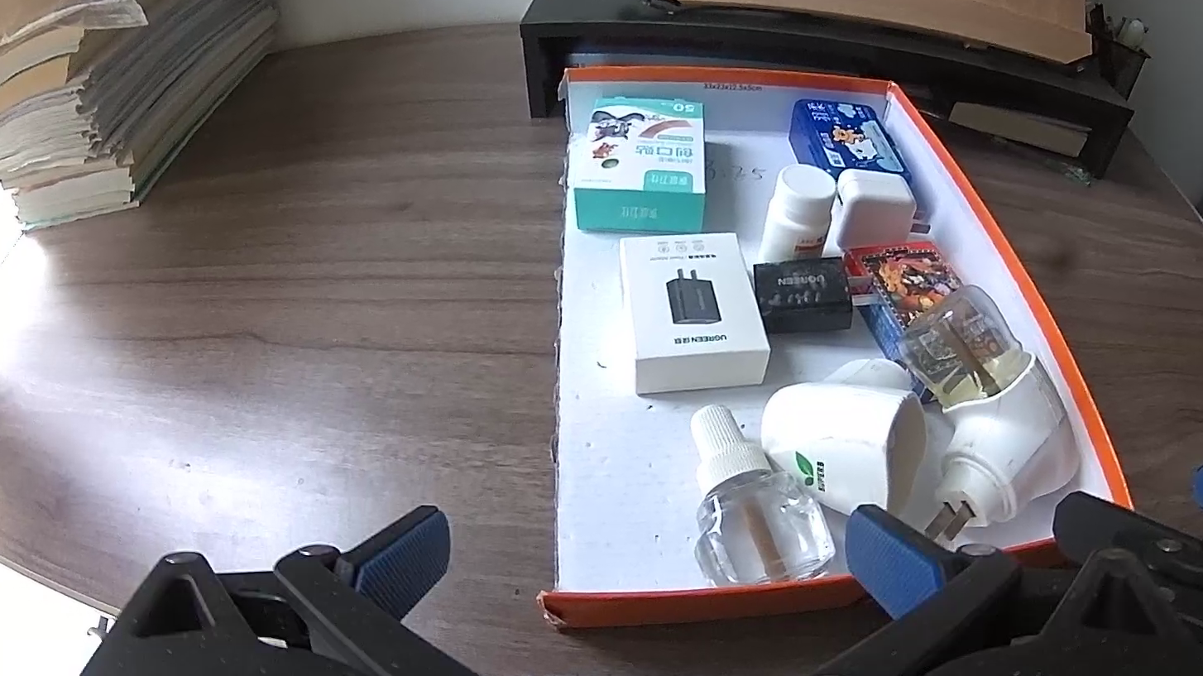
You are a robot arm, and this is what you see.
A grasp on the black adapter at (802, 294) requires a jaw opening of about 45 mm.
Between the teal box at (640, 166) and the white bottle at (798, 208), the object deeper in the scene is the teal box.
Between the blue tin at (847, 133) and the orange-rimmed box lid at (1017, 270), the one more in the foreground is the orange-rimmed box lid.
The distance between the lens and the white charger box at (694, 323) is 264 mm.
